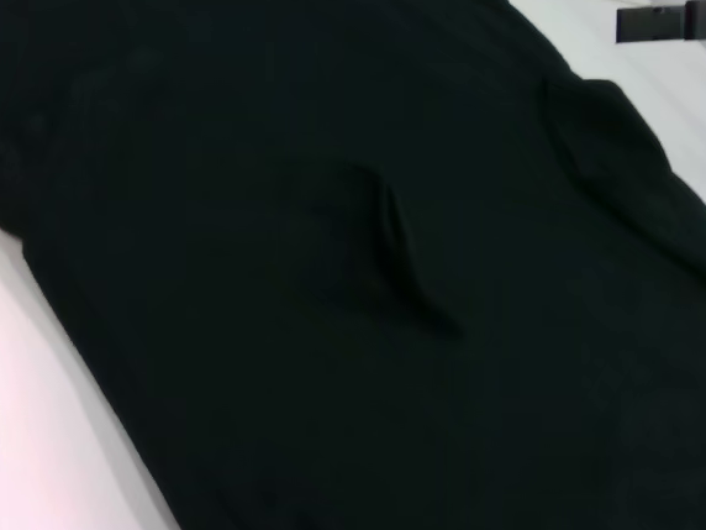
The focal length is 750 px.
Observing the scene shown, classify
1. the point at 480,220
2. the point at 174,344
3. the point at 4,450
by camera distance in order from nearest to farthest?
the point at 4,450 → the point at 174,344 → the point at 480,220

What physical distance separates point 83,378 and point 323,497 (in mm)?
80

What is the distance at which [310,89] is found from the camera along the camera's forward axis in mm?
390

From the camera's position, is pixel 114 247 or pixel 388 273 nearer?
pixel 114 247

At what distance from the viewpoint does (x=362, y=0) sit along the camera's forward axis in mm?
500

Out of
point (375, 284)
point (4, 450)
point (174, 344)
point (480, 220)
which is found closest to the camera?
point (4, 450)

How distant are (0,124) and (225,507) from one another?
156mm

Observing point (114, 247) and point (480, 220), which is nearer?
point (114, 247)

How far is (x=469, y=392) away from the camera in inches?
11.61

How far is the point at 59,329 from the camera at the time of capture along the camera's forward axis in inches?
8.89

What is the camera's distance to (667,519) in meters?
0.306

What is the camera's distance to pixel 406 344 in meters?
0.295

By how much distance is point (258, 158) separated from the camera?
0.327 metres

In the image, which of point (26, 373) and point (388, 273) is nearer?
point (26, 373)

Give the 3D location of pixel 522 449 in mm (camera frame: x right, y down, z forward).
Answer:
(65, 70, 290)

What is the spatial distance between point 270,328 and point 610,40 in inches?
23.88

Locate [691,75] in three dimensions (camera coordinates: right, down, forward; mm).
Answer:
(356, -199, 807)

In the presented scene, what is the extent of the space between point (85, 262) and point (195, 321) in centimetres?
4.0

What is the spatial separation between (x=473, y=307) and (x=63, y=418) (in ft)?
0.607

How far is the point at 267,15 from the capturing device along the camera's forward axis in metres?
0.420

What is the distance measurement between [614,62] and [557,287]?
396 millimetres

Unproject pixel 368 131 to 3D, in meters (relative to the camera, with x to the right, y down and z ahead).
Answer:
(0.008, -0.070, 0.391)

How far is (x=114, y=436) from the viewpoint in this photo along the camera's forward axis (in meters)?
0.212
